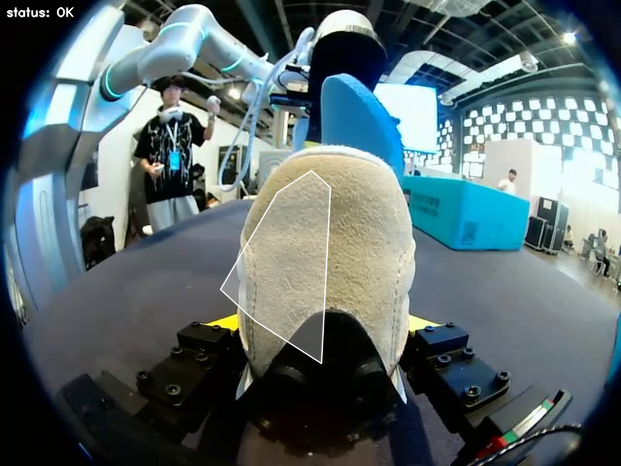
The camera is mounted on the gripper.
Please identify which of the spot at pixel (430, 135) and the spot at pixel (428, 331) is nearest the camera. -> The spot at pixel (428, 331).
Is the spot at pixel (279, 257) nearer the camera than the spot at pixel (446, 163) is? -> Yes.
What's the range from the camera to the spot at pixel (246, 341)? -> Approximately 0.2 feet.
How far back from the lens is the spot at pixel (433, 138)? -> Approximately 4.4 feet.
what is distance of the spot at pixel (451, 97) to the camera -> Approximately 13.2 feet.
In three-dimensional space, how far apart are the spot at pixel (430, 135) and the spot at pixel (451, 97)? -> Approximately 16.8 feet.
